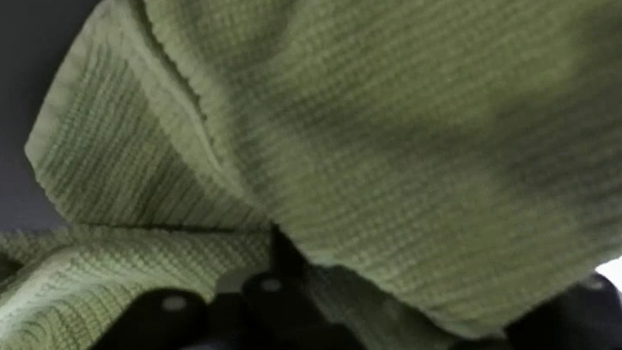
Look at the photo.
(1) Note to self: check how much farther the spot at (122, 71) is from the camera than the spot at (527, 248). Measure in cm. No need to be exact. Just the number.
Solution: 4
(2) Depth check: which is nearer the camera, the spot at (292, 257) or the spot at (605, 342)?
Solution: spot at (605, 342)
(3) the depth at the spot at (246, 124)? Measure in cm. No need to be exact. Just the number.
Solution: 14
